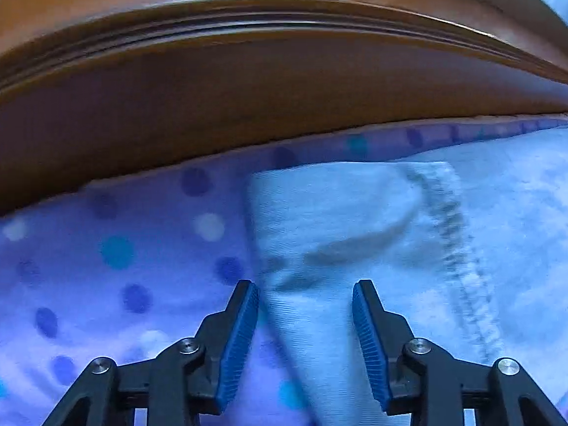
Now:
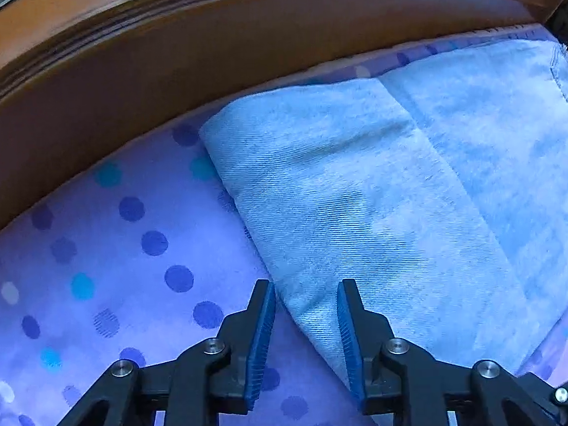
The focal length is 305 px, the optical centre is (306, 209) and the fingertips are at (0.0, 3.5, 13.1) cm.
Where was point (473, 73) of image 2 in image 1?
[540, 149]
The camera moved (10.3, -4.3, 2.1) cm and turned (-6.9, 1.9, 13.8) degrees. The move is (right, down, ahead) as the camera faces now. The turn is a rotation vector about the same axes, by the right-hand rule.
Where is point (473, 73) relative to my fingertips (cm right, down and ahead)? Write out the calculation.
Same point in image 1: (540, 149)
Lens distortion: too large to triangulate
Depth: about 24.1 cm
Right of the camera: about 16.1 cm
Down from the camera: about -13.1 cm
Offset = (right, down, depth) - fingertips = (16.1, -13.1, 24.1) - (0.0, 3.5, 13.1) = (16.1, -16.6, 11.0) cm
Between the fingers? no
